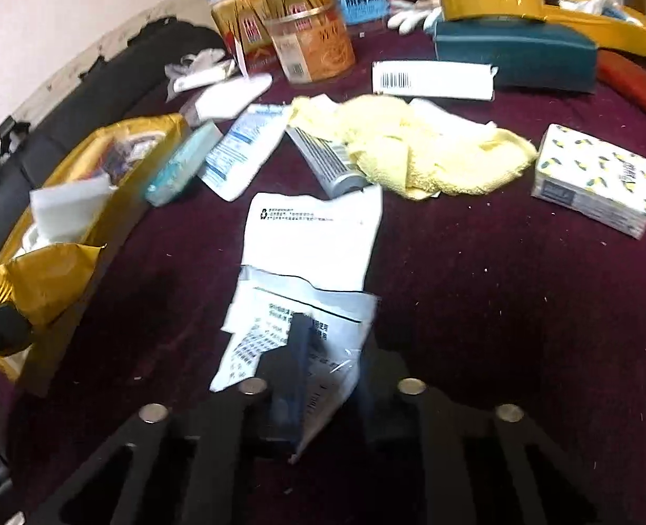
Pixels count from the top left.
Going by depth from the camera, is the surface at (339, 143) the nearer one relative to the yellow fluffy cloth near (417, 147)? No
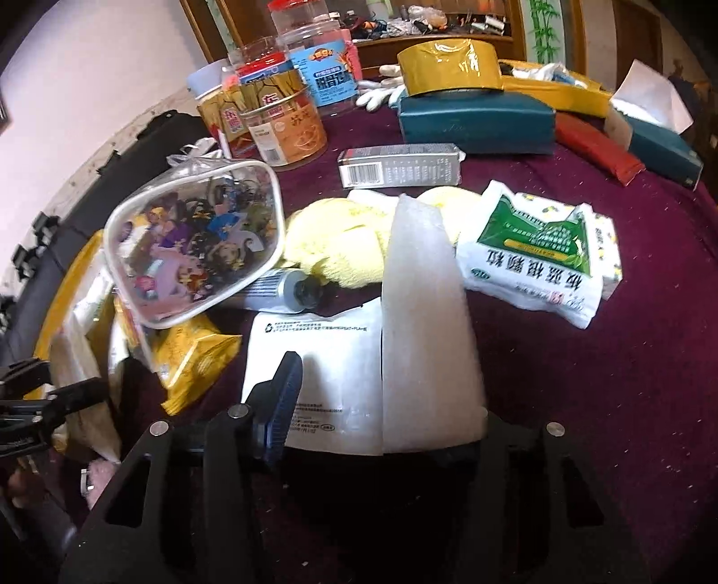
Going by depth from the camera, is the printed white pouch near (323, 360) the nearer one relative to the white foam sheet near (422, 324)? No
